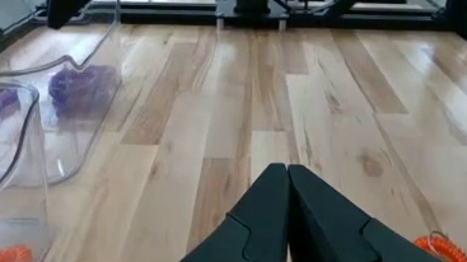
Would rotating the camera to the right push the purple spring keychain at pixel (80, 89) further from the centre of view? yes
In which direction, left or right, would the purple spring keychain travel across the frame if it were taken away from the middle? left
